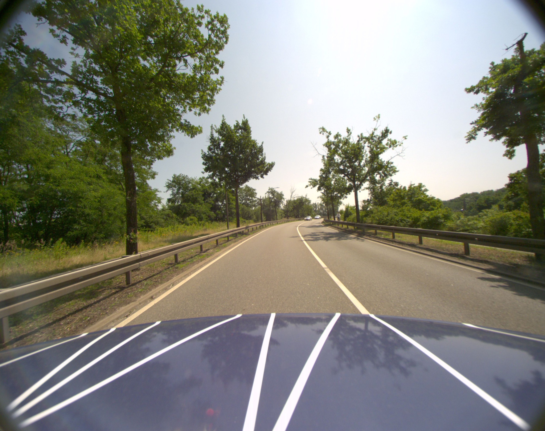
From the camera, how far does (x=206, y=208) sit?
36628mm

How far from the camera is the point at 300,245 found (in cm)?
1045

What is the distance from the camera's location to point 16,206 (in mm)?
10662

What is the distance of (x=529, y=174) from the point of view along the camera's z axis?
482 cm

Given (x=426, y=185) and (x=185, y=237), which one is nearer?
(x=185, y=237)

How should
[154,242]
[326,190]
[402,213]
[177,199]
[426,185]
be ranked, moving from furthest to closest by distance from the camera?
[177,199] → [326,190] → [426,185] → [402,213] → [154,242]

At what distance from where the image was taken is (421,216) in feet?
44.2

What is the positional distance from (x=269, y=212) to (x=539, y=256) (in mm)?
50335

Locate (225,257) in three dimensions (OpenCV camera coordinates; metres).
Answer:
(-2.00, 1.66, 7.99)

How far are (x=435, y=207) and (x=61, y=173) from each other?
29.6 metres

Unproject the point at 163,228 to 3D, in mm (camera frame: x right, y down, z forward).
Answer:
(-13208, 1275, 23034)

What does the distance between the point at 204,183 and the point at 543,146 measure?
46097 mm

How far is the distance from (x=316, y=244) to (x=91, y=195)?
14.9 m

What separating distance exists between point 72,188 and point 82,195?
0.86 m

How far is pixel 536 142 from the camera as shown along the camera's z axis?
15.5 ft

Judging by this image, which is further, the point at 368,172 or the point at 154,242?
the point at 368,172

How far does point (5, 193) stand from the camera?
33.5 feet

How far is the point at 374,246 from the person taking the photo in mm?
9540

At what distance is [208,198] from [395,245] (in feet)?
131

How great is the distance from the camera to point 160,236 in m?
16.6

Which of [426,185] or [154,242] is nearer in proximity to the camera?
[154,242]

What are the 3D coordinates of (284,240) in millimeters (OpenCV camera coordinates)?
(729, 1513, 12883)

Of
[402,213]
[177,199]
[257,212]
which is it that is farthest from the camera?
[257,212]
